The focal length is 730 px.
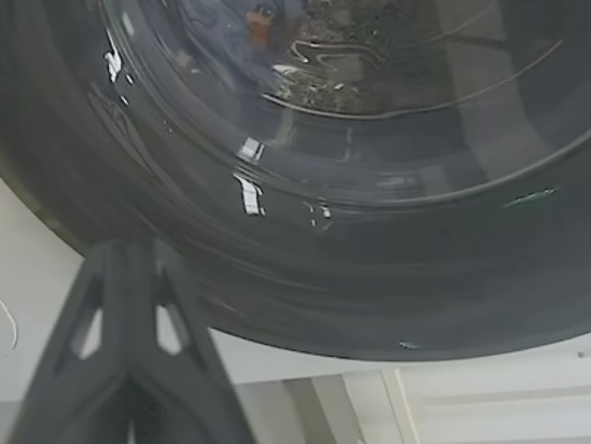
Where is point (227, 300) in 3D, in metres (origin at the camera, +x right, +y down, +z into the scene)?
(-0.041, 0.047, 0.433)

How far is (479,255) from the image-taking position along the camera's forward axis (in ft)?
1.38

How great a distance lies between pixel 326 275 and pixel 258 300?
42 mm

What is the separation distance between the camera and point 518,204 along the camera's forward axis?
41.3 centimetres

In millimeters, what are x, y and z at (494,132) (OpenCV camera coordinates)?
(107, -50, 420)

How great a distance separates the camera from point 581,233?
40.6 centimetres

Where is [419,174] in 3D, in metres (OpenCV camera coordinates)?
(0.068, -0.027, 0.430)

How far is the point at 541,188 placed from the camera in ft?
1.34

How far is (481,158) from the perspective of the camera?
42.2 cm

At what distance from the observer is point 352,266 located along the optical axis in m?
0.43

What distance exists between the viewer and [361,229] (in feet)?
1.40

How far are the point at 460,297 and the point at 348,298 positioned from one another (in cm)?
6.0

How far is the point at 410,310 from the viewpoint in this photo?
0.43 metres

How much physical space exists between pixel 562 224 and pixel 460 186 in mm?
53

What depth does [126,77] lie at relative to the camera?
392mm
